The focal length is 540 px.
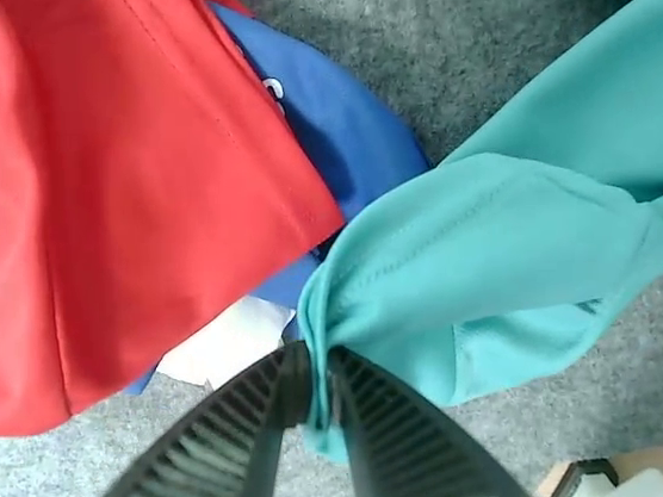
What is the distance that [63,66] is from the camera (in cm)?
15.5

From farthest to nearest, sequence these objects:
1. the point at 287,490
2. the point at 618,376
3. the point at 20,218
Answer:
the point at 287,490 > the point at 618,376 > the point at 20,218

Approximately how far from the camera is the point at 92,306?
14.7cm

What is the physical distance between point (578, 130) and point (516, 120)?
0.070ft

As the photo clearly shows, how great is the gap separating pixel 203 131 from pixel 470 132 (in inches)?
4.15

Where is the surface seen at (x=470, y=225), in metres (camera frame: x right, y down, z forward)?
(0.038, -0.006, 0.147)

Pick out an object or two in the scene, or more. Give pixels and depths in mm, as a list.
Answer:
- blue shirt [338,143]: 182 mm
- red shirt [112,192]: 155 mm

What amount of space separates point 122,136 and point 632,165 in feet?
0.52

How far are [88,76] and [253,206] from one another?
5.9 centimetres

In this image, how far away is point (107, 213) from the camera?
0.15m

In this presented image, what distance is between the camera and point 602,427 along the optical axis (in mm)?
229

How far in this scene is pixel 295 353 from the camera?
0.13 metres

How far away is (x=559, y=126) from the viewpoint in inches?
6.61

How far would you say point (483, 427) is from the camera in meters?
0.24

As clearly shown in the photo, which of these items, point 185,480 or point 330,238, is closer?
point 185,480

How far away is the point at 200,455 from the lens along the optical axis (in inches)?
3.56

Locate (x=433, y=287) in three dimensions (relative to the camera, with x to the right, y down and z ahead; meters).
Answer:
(0.028, 0.011, 0.145)

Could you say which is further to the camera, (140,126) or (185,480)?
(140,126)
